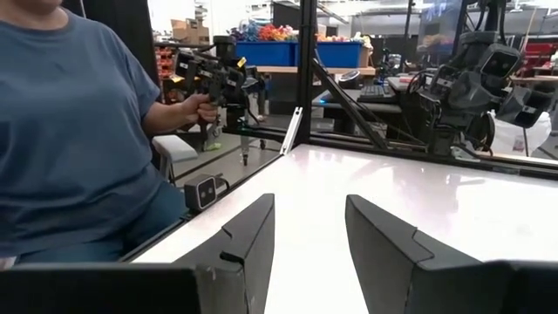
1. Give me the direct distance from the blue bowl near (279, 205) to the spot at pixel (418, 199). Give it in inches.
Not visible.
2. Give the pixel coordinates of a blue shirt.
(71, 131)
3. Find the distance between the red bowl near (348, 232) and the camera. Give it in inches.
Can't see any red bowl.
